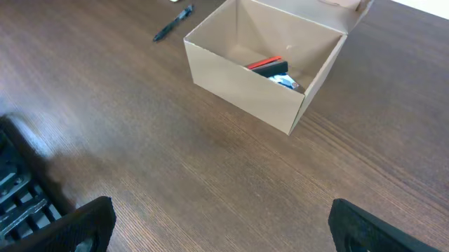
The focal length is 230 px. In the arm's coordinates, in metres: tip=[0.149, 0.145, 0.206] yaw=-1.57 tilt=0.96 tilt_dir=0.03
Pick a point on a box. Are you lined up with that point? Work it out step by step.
Box: pixel (253, 31)
Going straight down, the gripper lands at: (230, 241)
Offset right in the image ≈ 0.047 m
Offset up in the image ≈ 0.339 m
Image right, in the arm's axes = (cos(yaw), sin(yaw)) = (cos(-1.57), sin(-1.57)) = (0.001, -1.000)
Image up, in the arm's axes = (-sin(yaw), cos(yaw)) = (1.000, 0.001)
Move = offset right * image right + offset up * image up = 0.047 * (0.001, -1.000) + 0.339 * (1.000, 0.001) = (0.339, -0.047) m
New position = tip + move = (0.149, 0.145) + (0.339, -0.047) = (0.488, 0.098) m
Length of the move = sqrt(0.339^2 + (-0.047)^2) = 0.342 m
Lined up (within 0.02 m)? 0.342 >= 0.02, so no
